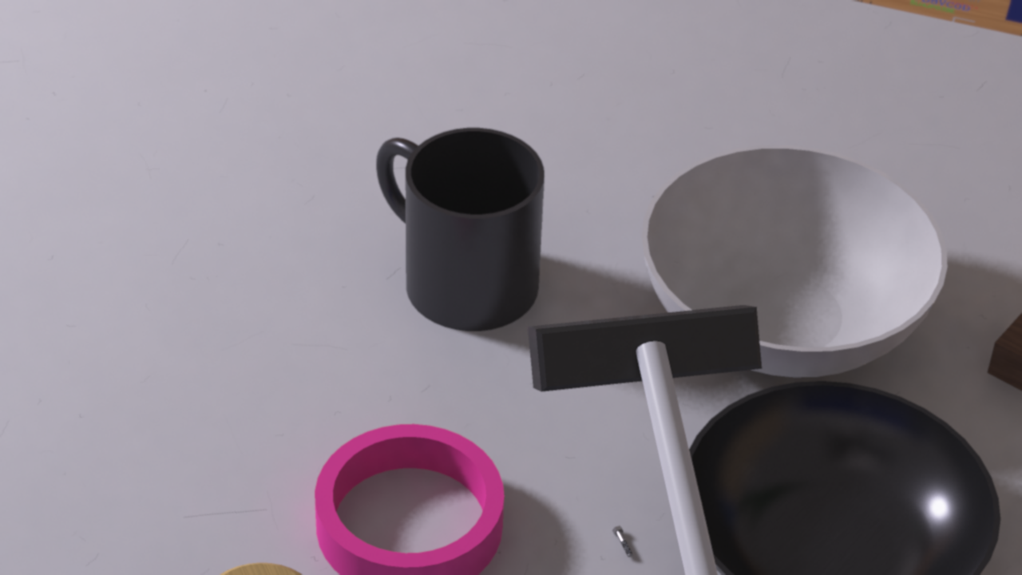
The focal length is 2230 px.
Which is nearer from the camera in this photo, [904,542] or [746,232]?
[904,542]

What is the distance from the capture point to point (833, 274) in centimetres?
125.5

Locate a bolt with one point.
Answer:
(619,533)

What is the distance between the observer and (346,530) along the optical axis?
1085 millimetres

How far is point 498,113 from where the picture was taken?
53.50 inches

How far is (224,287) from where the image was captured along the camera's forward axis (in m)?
1.241

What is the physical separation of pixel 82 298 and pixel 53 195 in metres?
0.090

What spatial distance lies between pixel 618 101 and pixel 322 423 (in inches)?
12.58

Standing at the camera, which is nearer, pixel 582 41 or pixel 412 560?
pixel 412 560

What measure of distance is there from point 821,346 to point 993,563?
0.537ft

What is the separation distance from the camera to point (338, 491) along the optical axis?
3.679 feet

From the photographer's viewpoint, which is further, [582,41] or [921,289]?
[582,41]

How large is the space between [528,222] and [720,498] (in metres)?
0.183

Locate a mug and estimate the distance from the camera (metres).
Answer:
(466, 249), 1.179 metres

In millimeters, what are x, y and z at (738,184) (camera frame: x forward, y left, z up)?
(1261, -129, 58)

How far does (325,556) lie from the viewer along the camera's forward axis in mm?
1101

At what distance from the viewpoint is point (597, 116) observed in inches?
53.52

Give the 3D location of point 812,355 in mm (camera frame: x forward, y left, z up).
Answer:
(1142, -154, -35)

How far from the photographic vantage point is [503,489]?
1107 mm
